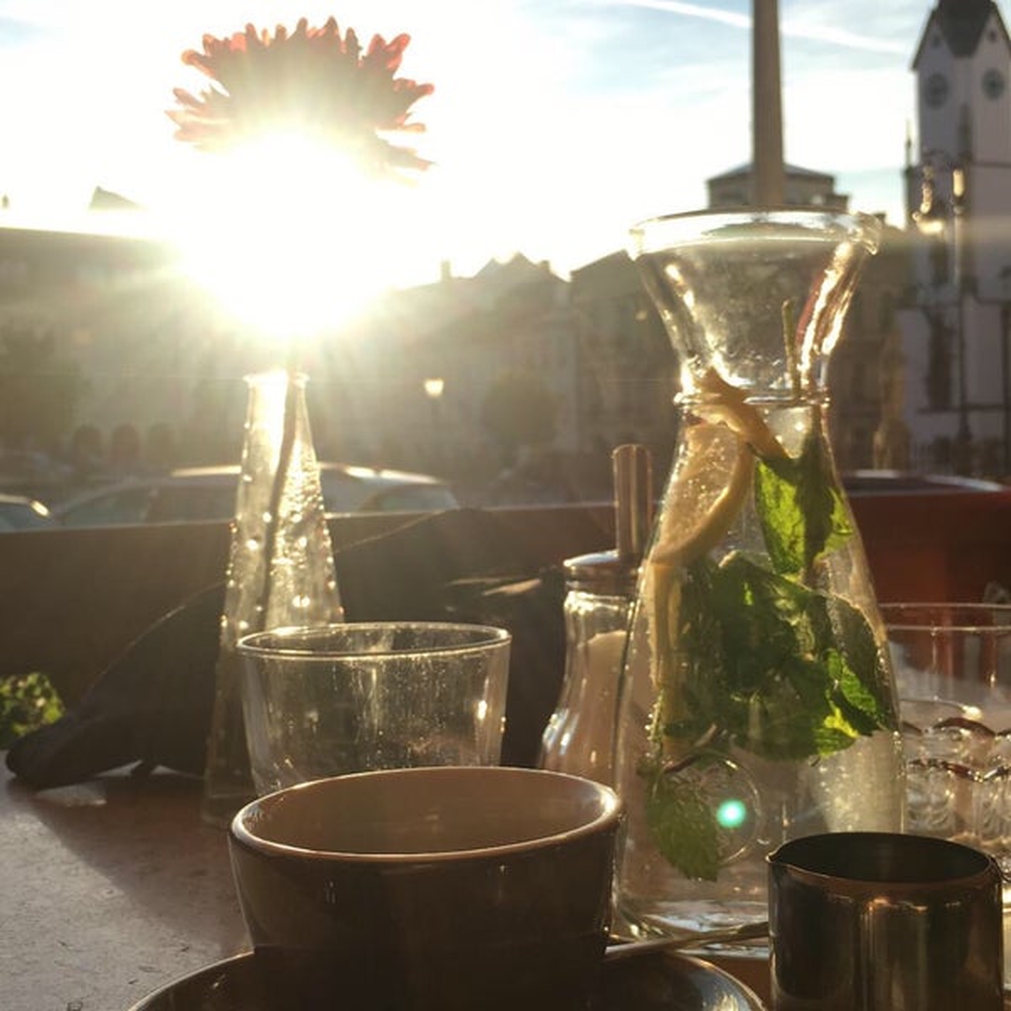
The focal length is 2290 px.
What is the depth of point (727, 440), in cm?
76.3
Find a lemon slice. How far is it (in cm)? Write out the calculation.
Position in the image: (703, 492)
Opposite edges: (674, 565), (728, 427)
Size in the image = sqrt((728 - 674)^2 + (565 - 427)^2) = 148 px
Real size: about 4.9 cm
Depth = focal length * real size / size in the image = 2290 * 4.9 / 148 = 75.8 cm
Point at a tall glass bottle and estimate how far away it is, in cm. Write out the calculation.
Position in the image: (752, 580)
Opposite edges: (737, 919), (767, 211)
Size in the image = sqrt((767 - 737)^2 + (919 - 211)^2) = 709 px
Real size: about 23.2 cm
Depth = focal length * real size / size in the image = 2290 * 23.2 / 709 = 74.9 cm
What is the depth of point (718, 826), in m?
0.736
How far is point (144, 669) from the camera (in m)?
1.115
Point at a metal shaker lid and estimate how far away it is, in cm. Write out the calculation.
Position in the image: (627, 529)
Opposite edges: (600, 595), (644, 447)
Size in the image = sqrt((644 - 600)^2 + (595 - 447)^2) = 154 px
Real size: about 5.8 cm
Depth = focal length * real size / size in the image = 2290 * 5.8 / 154 = 86.2 cm
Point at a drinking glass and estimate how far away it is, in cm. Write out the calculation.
Position in the image: (373, 700)
Opposite edges: (245, 710), (504, 686)
Size in the image = sqrt((504 - 245)^2 + (710 - 686)^2) = 260 px
Real size: about 8.6 cm
Depth = focal length * real size / size in the image = 2290 * 8.6 / 260 = 75.7 cm
